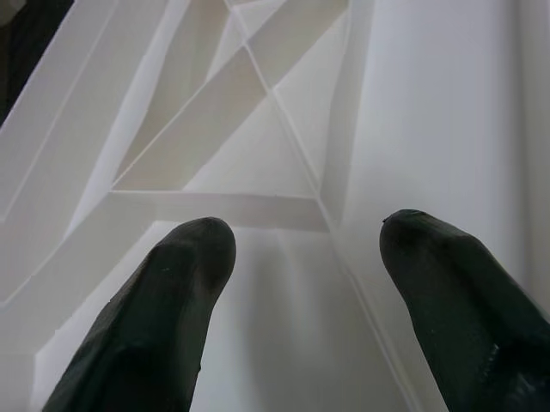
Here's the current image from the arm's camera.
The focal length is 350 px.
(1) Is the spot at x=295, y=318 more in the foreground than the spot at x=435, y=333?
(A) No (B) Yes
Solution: (A) No
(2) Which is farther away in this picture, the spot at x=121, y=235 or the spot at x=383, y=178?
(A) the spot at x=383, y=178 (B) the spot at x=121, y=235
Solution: (B) the spot at x=121, y=235
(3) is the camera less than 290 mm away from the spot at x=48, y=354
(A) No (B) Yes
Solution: (B) Yes
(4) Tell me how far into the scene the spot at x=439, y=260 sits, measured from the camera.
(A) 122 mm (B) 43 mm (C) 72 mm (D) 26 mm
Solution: (C) 72 mm
